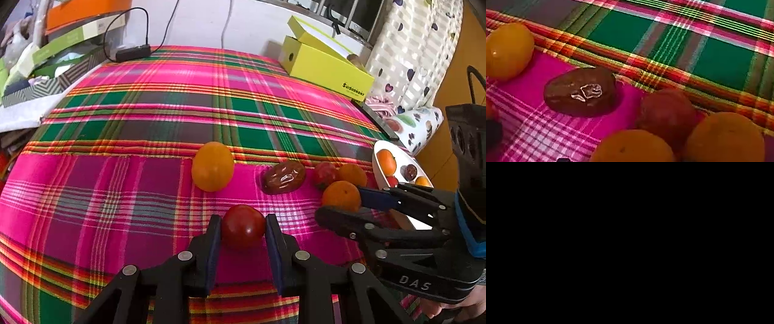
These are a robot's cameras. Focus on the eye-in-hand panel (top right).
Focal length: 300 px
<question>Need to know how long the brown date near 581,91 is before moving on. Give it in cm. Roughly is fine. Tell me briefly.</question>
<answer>around 4 cm</answer>
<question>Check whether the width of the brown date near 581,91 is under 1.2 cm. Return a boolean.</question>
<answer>False</answer>
